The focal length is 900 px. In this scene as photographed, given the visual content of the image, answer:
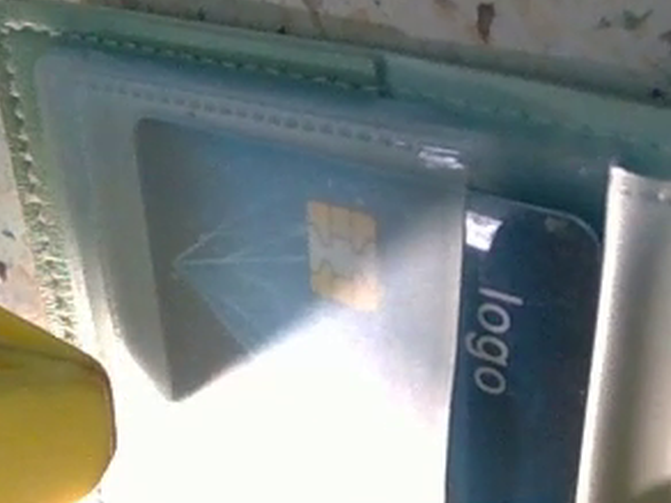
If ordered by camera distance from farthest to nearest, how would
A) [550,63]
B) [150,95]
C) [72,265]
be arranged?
[72,265] → [150,95] → [550,63]

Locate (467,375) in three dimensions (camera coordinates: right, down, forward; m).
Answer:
(0.013, 0.012, 0.088)

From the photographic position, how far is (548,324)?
0.080m

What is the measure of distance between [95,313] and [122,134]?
0.031 metres

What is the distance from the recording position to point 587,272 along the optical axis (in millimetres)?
76

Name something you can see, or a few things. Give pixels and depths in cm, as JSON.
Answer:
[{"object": "blue credit card", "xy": [520, 451], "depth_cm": 8.8}, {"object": "gold chip", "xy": [343, 256], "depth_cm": 9.2}, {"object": "holder", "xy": [378, 83], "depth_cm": 8.8}]

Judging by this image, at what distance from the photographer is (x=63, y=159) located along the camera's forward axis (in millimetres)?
115

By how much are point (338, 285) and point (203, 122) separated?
23mm

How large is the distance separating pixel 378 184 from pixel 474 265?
0.48 inches

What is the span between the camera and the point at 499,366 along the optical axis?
85 mm

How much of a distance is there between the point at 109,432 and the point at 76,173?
3.4 centimetres

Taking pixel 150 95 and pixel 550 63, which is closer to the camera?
pixel 550 63

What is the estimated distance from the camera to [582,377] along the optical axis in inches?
3.16

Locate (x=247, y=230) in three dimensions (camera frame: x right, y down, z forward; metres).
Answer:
(-0.009, -0.002, 0.100)

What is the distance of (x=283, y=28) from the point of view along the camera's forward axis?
97 mm

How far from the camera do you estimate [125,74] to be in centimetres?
10.3

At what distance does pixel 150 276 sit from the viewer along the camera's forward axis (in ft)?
0.376

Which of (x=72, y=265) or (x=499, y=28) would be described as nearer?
(x=499, y=28)
